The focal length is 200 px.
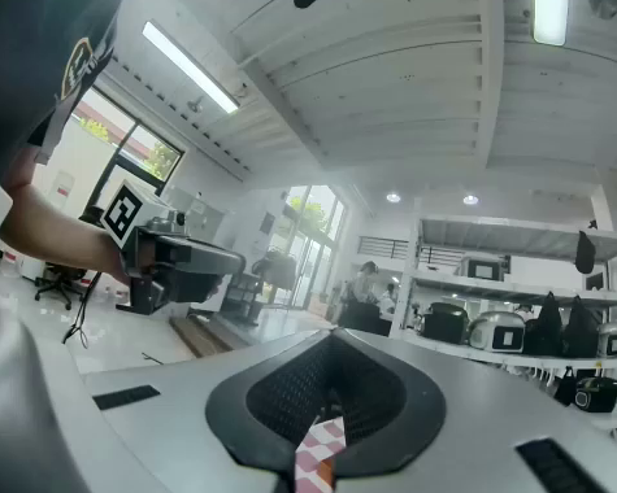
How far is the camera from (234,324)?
3000 mm

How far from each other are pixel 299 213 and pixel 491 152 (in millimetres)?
4393

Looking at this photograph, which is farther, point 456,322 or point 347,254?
point 347,254

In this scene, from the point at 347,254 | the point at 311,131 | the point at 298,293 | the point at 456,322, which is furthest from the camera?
the point at 347,254

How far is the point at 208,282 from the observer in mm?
266

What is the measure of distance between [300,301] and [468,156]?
17.721ft

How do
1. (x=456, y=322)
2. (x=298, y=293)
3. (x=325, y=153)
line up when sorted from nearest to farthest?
(x=456, y=322), (x=325, y=153), (x=298, y=293)

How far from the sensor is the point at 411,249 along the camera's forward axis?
120.5cm

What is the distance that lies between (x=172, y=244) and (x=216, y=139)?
344.9cm

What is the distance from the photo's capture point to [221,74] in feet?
5.195

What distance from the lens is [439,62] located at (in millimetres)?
896

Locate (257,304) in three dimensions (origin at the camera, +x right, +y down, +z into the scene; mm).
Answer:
(-985, 1111, 3741)

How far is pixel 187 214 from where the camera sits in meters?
2.692

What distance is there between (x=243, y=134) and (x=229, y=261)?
116.97 inches

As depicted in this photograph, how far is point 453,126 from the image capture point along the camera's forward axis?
1.362m

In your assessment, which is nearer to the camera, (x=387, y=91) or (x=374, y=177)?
(x=387, y=91)

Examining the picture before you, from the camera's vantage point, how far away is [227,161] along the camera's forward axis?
323.7 cm

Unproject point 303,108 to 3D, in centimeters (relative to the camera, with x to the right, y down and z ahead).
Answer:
(-9.8, -149.8, 185.1)

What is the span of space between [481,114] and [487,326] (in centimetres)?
170.8

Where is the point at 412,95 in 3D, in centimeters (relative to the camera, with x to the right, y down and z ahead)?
(86.8, -132.5, 126.6)

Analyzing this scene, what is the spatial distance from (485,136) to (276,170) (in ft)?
9.942

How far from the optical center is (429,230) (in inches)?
55.01

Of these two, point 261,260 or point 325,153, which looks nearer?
point 325,153
